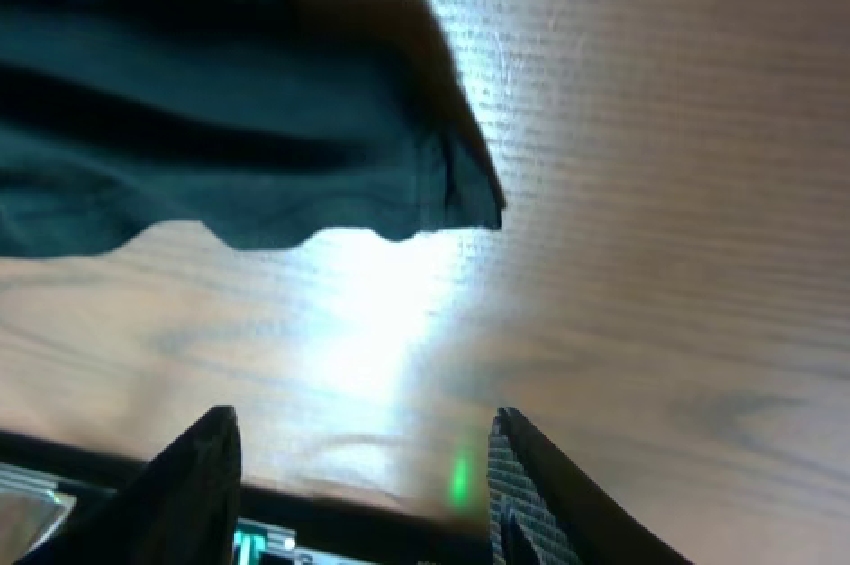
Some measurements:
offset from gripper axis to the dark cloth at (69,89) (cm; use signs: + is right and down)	(-9, -4)
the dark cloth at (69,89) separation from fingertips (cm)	14
